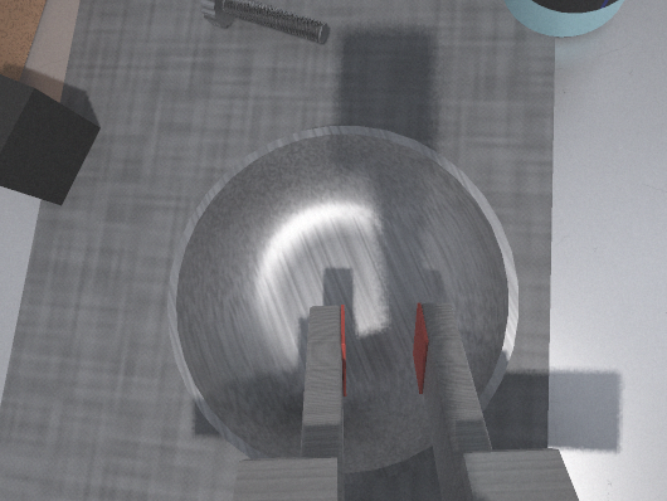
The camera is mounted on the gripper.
How far back from the lens is the bolt at 230,5? Roughly is fine. -> 20 cm
How far does the spot at pixel 286,280 lie from the point of view of this shot? Roughly is fine. -> 18 cm
What depth does the camera see the bowl at 336,248 at? Roughly is fine. -> 18 cm
So how far away from us is the block at 16,135 in this picture? Roughly is fine. -> 18 cm
How far would I have to move to get from the spot at pixel 243,270 to the block at 16,135 in a straight line? Roughly is fine. -> 9 cm
is the spot at pixel 243,270 closer than 10 cm to the camera
(Y/N) -> N
